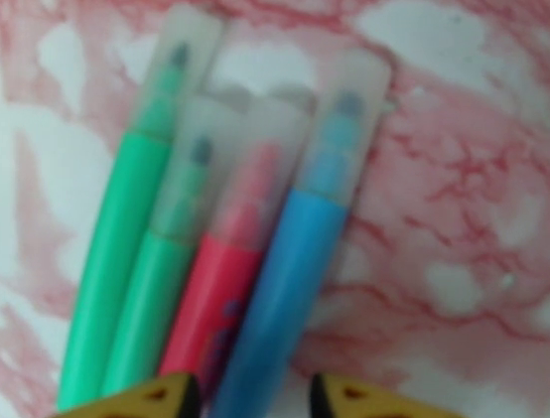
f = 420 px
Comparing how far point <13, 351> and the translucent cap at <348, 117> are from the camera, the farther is point <13, 351>.
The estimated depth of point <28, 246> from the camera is 123 mm.
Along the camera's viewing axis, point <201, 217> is 104 mm out.
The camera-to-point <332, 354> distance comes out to 109 mm.
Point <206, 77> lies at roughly 109 mm from the camera.
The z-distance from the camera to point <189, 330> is 102 mm.
